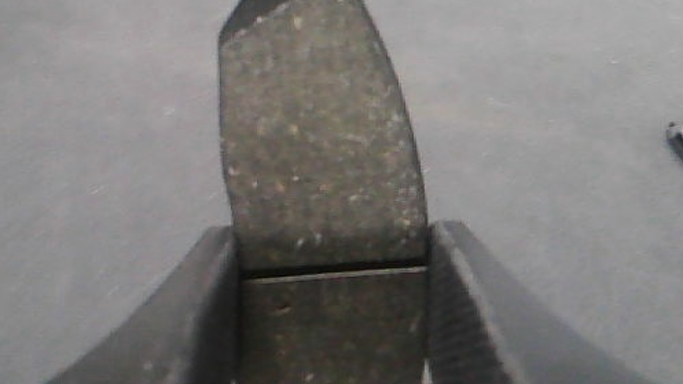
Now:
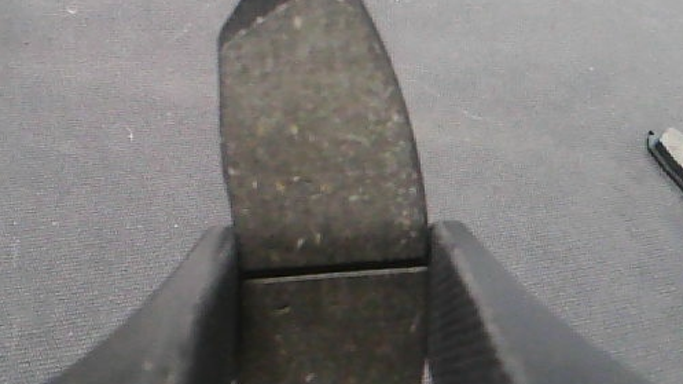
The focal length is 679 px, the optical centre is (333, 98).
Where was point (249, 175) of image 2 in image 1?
moved
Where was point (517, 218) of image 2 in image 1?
[538, 200]
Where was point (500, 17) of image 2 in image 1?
[526, 10]
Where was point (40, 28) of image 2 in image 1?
[85, 8]
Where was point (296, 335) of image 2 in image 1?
moved
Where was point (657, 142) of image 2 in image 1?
[678, 133]
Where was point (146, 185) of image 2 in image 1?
[184, 156]
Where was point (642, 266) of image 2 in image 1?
[659, 250]
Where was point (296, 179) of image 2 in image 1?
moved
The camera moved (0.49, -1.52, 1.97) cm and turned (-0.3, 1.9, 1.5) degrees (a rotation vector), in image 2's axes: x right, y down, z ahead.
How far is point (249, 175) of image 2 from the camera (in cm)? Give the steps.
Same point in image 1: it moved, so can't triangulate
Depth ≈ 11.9 cm
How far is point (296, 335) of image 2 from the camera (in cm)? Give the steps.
Same point in image 1: it moved, so can't triangulate
Depth ≈ 11.7 cm
